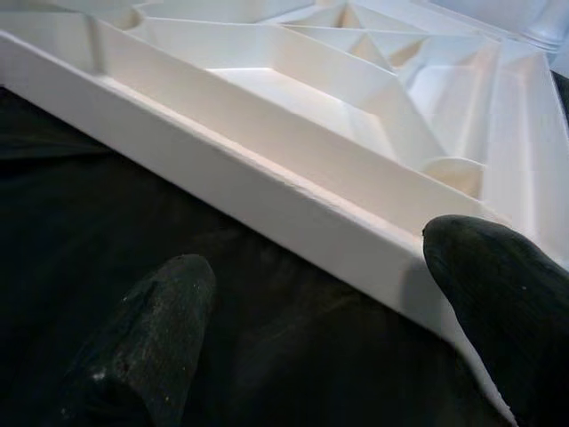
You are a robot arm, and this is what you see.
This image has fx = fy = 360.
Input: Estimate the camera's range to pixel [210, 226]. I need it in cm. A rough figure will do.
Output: 14 centimeters.
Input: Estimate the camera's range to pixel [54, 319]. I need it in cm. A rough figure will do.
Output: 11 centimeters.
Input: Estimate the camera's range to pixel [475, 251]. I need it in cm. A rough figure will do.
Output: 8 centimeters.
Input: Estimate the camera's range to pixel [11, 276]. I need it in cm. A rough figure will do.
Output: 12 centimeters.
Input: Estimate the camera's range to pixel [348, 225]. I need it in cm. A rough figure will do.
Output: 12 centimeters.
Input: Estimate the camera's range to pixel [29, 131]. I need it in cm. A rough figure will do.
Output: 16 centimeters.
